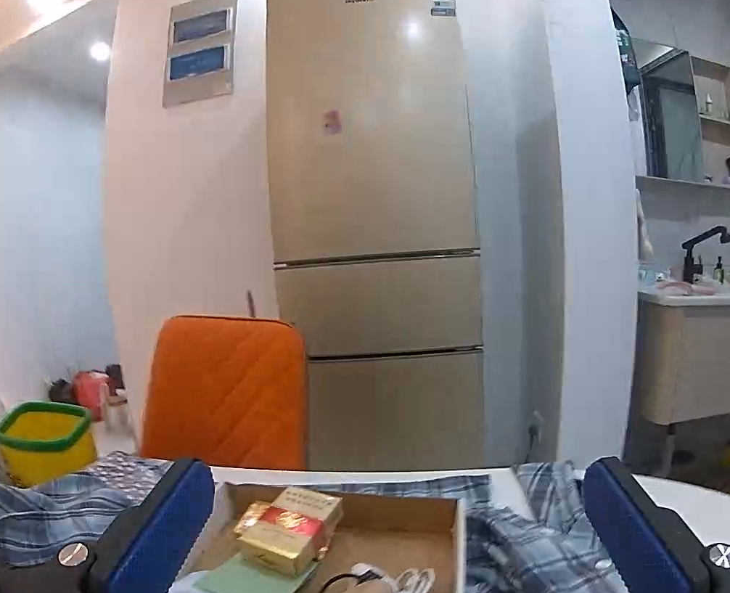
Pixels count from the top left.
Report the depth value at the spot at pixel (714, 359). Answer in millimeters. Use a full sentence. From the viewpoint of this photo, the spot at pixel (714, 359) is 1110 mm away.
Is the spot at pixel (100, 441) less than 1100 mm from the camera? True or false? false
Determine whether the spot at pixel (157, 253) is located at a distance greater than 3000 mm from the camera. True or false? false
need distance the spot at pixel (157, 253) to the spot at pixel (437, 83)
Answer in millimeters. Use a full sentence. The direct distance between the spot at pixel (157, 253) and the spot at pixel (437, 83) works out to 1269 mm.
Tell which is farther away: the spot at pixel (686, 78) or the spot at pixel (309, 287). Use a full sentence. For the spot at pixel (686, 78) versus the spot at pixel (309, 287), the deeper object is the spot at pixel (686, 78).
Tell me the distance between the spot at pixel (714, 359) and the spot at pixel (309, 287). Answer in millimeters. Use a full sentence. A string stretched from the spot at pixel (714, 359) to the spot at pixel (309, 287) would measure 1287 mm.
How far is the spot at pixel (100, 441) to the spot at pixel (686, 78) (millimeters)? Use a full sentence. The spot at pixel (100, 441) and the spot at pixel (686, 78) sit about 3482 mm from each other.
